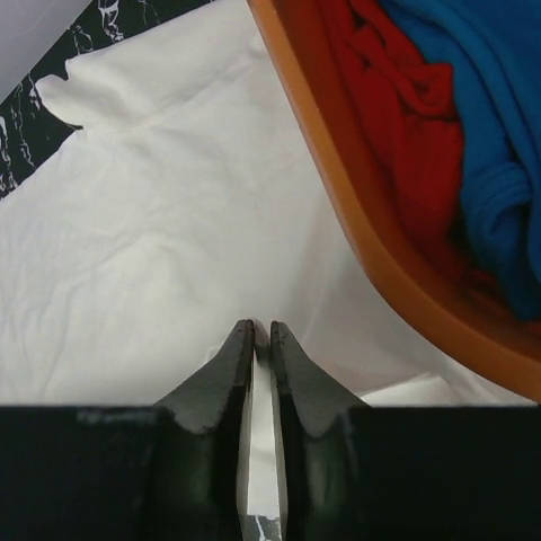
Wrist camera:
If a hook dragged the red cloth seen at (397, 103) horizontally until it lined up with the picture's centre, would it move left or right?
left

Suppose the red cloth seen at (397, 103) gets flicked horizontally so it crosses the whole picture before leaving. Does it go right or left?
left

Would turning the camera to the right make the bright blue cloth seen at (532, 135) drift toward the edge of the frame?
no

Would a gripper nudging the bright blue cloth seen at (532, 135) straight to the image's closest side edge push it left or right?
right

